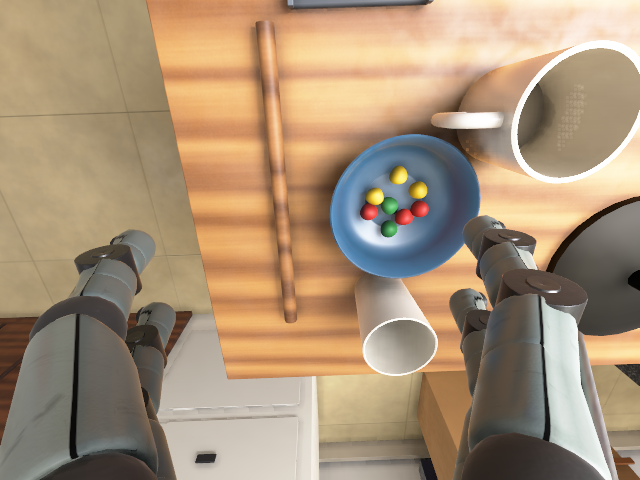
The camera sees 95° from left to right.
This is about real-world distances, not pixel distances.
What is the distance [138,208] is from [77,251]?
345 mm

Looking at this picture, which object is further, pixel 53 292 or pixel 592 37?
pixel 53 292

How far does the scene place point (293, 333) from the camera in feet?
1.28

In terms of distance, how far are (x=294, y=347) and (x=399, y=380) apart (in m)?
1.36

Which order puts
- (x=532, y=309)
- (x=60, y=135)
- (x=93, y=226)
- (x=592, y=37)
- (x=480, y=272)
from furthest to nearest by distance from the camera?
(x=93, y=226), (x=60, y=135), (x=592, y=37), (x=480, y=272), (x=532, y=309)

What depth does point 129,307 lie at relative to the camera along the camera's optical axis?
0.09 m

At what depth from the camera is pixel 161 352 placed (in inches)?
4.69

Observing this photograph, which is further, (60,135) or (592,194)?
(60,135)

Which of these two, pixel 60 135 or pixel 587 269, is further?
pixel 60 135

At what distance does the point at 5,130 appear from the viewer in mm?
1023

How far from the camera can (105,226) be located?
1.17 meters

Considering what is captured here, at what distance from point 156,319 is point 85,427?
0.09 meters

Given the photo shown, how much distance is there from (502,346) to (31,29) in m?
1.43

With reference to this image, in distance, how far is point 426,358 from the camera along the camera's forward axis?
0.28 meters

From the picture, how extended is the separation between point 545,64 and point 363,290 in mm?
240

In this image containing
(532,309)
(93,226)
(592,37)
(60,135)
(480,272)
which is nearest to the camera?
(532,309)

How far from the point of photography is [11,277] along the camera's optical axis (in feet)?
4.11

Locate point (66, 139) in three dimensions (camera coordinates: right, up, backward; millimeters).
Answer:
(-895, 355, -1038)

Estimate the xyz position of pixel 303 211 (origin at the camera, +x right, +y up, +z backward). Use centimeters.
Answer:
(-1.8, 3.1, -32.4)

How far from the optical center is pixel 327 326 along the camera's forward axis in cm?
38.8

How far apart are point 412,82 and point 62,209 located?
54.57 inches

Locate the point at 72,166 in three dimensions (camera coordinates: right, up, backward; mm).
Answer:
(-905, 269, -1075)

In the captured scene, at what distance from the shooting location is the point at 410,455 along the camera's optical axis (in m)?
1.65
